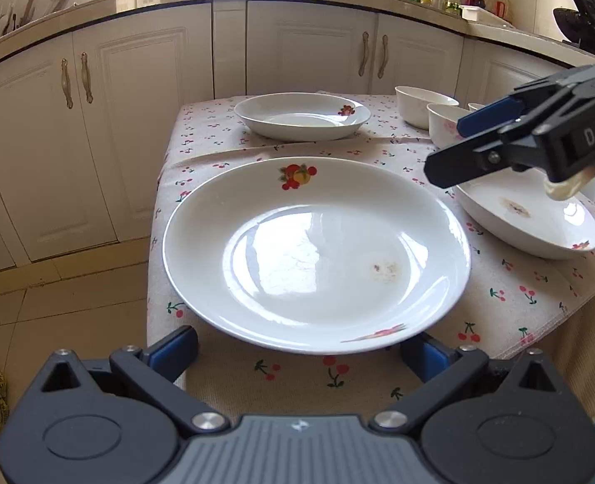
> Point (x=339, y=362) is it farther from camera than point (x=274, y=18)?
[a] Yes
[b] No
b
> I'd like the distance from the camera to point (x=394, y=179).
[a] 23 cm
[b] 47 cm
a
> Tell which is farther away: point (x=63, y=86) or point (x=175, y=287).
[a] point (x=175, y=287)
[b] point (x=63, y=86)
b
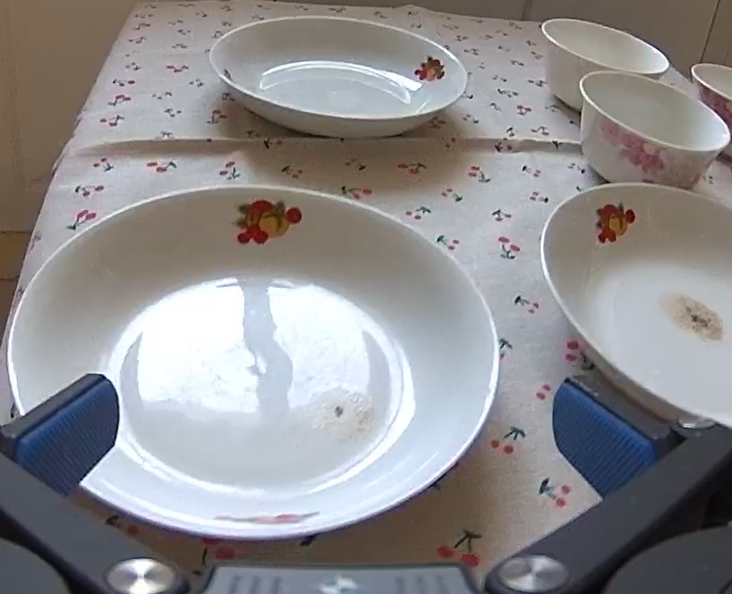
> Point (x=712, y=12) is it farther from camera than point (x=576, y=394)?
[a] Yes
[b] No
a
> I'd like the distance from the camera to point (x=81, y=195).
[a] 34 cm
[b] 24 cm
a
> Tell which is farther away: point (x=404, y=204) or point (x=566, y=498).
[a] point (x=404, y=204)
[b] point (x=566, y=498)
a
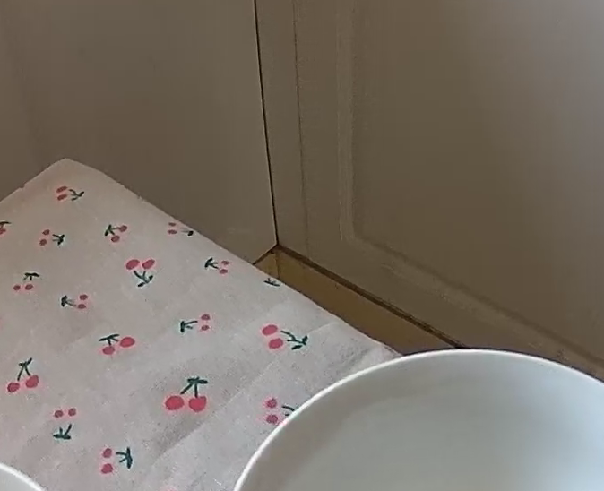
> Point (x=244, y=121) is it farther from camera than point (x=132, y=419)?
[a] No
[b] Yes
b
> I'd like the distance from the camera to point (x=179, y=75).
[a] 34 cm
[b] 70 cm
b
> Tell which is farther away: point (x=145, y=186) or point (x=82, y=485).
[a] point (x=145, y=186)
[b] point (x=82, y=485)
a
